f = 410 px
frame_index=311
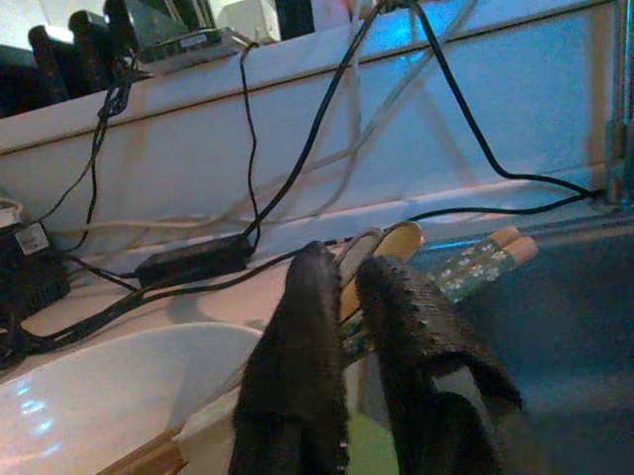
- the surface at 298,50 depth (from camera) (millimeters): 409
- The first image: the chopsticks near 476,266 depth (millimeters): 117
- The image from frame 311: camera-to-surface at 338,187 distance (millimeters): 473
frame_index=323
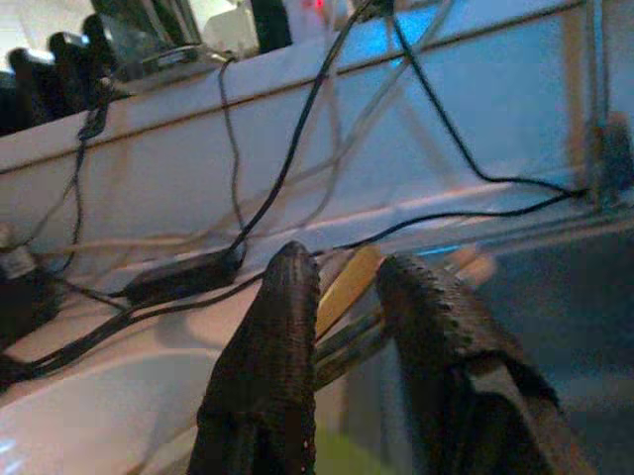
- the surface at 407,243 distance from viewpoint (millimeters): 436
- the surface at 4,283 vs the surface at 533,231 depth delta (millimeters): 78
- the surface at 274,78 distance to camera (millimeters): 417
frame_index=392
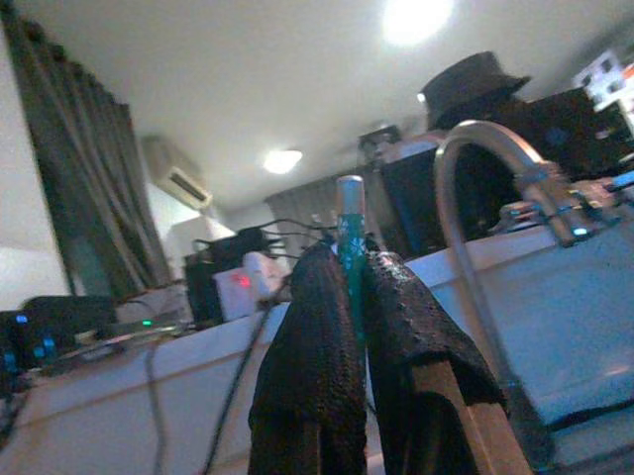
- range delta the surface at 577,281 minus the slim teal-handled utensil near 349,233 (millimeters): 353
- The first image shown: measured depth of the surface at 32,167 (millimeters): 518
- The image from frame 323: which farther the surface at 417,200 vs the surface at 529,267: surface at 417,200
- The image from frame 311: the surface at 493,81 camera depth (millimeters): 404
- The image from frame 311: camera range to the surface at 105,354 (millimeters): 193
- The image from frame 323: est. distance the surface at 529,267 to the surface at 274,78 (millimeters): 315
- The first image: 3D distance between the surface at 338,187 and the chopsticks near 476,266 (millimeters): 363
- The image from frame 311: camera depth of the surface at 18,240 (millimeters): 474
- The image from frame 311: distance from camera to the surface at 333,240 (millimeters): 471
